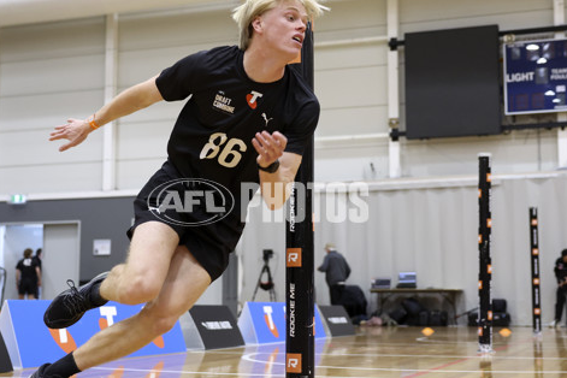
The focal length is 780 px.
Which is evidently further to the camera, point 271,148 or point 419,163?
point 419,163

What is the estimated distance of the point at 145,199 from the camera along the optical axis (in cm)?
326

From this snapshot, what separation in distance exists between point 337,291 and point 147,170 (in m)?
5.71

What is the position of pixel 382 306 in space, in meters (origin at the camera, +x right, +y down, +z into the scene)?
(2.15, 2.56, 16.95)

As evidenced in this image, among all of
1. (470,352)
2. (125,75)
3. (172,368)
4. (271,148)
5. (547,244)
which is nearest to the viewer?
(271,148)

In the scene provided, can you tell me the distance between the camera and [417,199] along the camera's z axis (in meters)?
17.0

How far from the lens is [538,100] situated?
16.2 m

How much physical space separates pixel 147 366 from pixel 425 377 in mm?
2230

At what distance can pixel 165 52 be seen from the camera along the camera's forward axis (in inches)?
753

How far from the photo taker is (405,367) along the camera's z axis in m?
6.30

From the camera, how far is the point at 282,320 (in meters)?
10.9

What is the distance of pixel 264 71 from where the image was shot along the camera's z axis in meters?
3.28

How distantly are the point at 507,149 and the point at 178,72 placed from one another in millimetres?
14364

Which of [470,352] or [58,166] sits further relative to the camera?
[58,166]

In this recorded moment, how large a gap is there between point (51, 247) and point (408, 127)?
930cm

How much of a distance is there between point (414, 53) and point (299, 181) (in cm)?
1379

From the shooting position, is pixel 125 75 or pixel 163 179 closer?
pixel 163 179

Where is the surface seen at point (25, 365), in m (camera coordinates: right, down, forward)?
(-1.97, 1.35, 5.85)

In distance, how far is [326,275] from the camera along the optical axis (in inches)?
638

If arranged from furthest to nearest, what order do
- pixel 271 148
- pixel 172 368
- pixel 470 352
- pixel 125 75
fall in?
pixel 125 75 → pixel 470 352 → pixel 172 368 → pixel 271 148

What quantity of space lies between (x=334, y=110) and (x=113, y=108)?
1471cm

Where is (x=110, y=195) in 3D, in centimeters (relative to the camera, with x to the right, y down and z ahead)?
(-418, 16, 1863)

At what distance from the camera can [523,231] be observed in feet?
53.1
